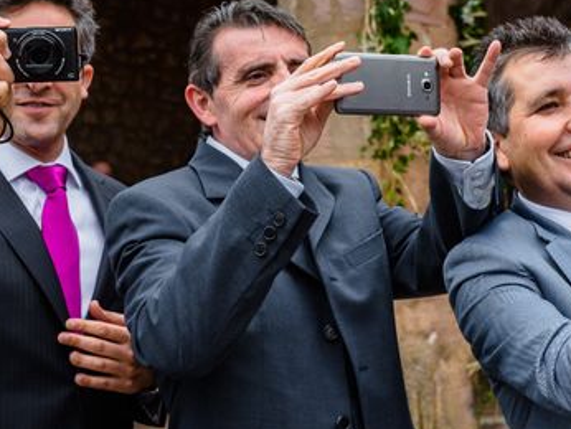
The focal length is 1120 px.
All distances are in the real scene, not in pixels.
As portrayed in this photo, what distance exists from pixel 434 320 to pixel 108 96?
5189mm

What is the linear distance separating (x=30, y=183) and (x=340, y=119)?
2.97 m

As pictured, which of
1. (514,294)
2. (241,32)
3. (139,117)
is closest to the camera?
(514,294)

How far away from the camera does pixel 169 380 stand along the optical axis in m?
1.91

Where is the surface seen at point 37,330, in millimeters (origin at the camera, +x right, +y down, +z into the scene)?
(-445, 209, 2042)

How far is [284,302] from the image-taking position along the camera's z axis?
186 cm

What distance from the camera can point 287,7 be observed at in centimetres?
534

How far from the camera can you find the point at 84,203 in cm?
229

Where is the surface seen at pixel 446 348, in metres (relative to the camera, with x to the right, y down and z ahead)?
(0.75, 0.62, 5.15)

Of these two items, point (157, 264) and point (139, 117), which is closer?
point (157, 264)

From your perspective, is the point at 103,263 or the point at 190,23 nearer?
the point at 103,263

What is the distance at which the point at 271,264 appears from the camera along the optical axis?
5.43ft

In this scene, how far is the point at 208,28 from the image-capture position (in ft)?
6.70

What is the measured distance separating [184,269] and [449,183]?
0.46 m

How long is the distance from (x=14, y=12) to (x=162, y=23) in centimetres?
805

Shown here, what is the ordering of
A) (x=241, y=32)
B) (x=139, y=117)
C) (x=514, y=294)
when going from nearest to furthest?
(x=514, y=294) < (x=241, y=32) < (x=139, y=117)

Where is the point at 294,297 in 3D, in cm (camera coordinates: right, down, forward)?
(2, 14, 187)

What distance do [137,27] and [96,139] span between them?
43.8 inches

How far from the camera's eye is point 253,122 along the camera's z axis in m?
1.96

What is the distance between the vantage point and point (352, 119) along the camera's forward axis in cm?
505

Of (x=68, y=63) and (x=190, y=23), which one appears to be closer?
(x=68, y=63)

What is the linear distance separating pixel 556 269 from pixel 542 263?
0.03 metres

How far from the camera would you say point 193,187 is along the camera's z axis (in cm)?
198
